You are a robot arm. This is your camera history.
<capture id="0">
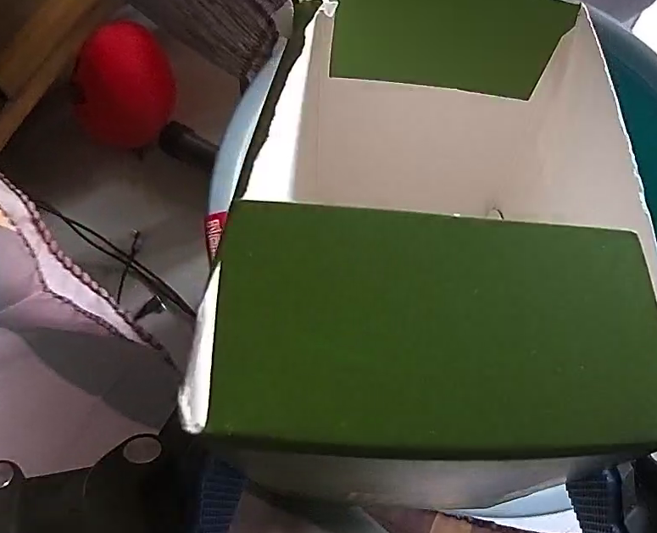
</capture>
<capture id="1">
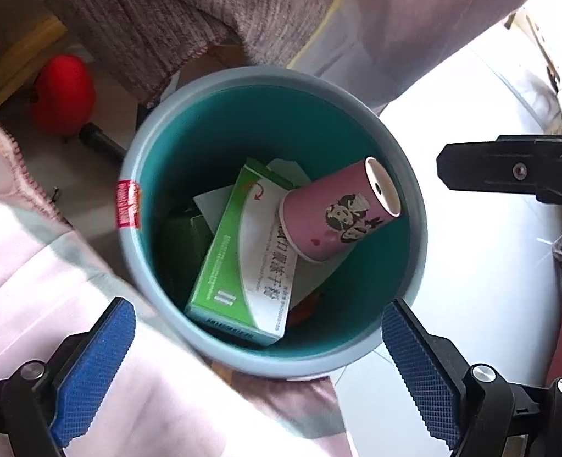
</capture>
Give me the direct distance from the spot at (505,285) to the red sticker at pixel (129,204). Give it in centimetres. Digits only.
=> 109.4
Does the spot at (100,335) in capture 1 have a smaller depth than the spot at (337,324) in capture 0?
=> No.
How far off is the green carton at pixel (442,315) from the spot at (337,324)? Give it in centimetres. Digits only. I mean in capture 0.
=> 1.3
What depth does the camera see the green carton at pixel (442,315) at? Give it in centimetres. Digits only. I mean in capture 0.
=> 6.1
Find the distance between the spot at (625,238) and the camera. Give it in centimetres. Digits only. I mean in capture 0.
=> 6.6
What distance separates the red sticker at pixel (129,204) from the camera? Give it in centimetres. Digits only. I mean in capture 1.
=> 19.4
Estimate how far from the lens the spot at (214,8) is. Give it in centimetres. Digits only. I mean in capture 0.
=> 24.2
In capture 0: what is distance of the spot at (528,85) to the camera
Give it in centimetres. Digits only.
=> 10.8
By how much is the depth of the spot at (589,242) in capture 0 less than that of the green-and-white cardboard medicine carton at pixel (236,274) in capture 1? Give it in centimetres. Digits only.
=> 18.1
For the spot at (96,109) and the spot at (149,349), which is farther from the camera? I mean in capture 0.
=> spot at (96,109)
